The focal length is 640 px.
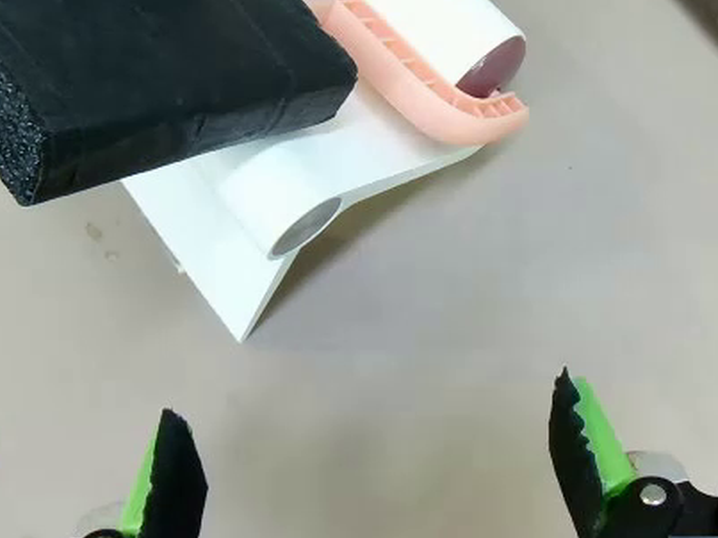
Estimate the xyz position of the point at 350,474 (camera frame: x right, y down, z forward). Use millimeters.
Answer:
(-3, 78, 237)

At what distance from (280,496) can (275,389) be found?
43mm

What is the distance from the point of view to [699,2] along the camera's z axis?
0.226 m

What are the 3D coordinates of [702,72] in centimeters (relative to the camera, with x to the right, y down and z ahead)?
(14.2, -8.0, 23.1)

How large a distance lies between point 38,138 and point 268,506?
7.35 inches

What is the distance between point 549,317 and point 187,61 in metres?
0.165

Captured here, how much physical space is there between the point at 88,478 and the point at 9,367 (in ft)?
0.201

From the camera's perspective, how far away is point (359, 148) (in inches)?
6.60

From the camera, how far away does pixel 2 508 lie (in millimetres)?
254

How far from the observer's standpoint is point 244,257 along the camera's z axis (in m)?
0.207

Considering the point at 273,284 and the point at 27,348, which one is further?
the point at 27,348

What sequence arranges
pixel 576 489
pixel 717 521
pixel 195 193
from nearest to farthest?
1. pixel 717 521
2. pixel 576 489
3. pixel 195 193

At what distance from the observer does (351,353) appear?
240 millimetres

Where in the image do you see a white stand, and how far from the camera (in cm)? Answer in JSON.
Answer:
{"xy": [277, 203], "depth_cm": 15.3}

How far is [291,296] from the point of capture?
244 mm

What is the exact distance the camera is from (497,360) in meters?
0.233

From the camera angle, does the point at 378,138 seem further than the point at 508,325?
No

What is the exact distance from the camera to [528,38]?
0.789 feet
